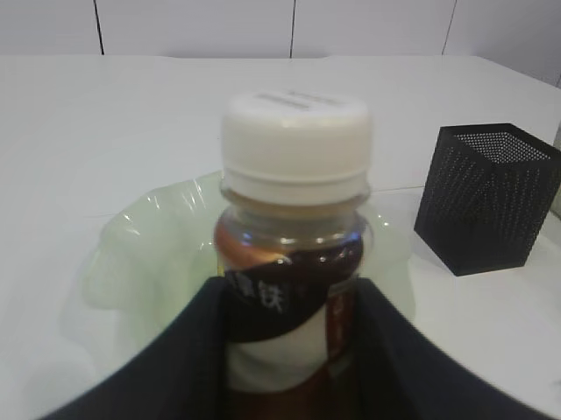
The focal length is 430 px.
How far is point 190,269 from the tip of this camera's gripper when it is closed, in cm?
24.5

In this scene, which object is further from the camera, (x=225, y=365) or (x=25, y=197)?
(x=25, y=197)

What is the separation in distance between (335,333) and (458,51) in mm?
1176

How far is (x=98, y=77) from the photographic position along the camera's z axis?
2.559 feet

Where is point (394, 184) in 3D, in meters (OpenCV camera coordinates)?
(0.134, -0.014, 0.507)

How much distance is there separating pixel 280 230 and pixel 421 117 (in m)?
0.671

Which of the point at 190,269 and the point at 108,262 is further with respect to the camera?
the point at 190,269

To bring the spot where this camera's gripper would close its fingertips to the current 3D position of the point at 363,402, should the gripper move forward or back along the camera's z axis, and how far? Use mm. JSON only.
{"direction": "back", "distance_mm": 19}

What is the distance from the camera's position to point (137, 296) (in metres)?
0.295

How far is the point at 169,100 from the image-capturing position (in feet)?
2.313

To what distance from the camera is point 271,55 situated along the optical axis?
99.8cm

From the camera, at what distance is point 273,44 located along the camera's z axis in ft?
3.223

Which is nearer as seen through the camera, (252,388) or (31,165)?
(252,388)

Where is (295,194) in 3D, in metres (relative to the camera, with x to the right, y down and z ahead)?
(0.003, 0.000, 0.085)

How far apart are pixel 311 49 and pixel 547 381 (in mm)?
868

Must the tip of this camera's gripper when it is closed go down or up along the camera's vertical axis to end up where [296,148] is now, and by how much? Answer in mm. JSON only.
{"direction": "up", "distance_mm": 41}

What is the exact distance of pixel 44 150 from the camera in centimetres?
52.4

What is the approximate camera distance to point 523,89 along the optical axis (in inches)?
34.87

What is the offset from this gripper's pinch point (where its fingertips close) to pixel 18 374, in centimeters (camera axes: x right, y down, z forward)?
(-16.4, 7.8, 14.7)

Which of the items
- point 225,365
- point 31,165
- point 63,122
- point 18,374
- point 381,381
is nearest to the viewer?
point 381,381

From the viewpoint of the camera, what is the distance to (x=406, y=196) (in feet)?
1.592

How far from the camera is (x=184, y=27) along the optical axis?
0.919 m

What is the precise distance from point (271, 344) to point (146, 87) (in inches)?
28.70

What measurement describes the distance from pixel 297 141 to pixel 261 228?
0.020 meters

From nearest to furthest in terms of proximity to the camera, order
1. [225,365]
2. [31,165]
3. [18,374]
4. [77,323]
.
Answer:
[225,365]
[18,374]
[77,323]
[31,165]

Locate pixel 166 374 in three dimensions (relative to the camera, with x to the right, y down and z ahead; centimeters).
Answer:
(-1.9, 3.0, 7.3)

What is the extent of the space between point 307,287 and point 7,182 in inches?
18.57
